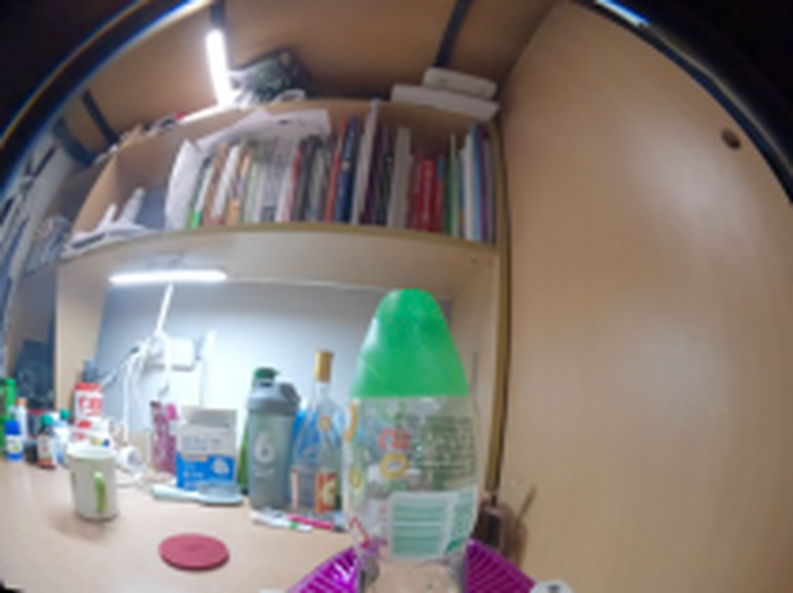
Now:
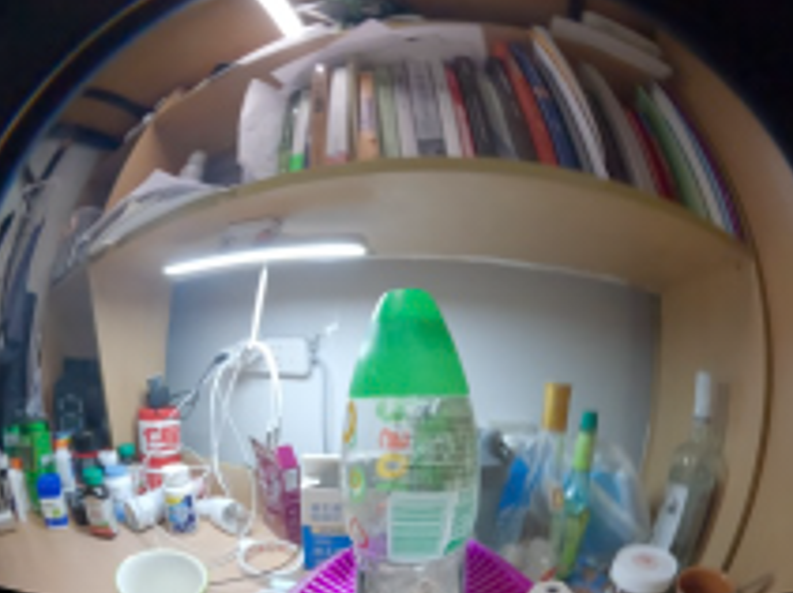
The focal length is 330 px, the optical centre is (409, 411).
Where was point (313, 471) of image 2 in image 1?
[188, 415]
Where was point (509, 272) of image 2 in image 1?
[338, 292]
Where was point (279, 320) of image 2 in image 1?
[176, 323]
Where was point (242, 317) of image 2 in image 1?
[151, 319]
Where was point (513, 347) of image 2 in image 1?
[335, 346]
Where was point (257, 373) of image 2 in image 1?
[157, 365]
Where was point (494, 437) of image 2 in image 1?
[285, 386]
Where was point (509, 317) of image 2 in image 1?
[334, 325]
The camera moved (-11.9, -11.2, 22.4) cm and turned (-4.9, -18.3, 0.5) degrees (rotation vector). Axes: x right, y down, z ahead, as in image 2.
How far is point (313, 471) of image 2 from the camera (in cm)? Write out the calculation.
Match in image 1: (188, 415)
Lens distortion: too large to triangulate
Estimated depth: about 39.5 cm
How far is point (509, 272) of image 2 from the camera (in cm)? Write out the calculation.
Match in image 1: (338, 292)
Lens distortion: too large to triangulate
Estimated depth: about 56.2 cm
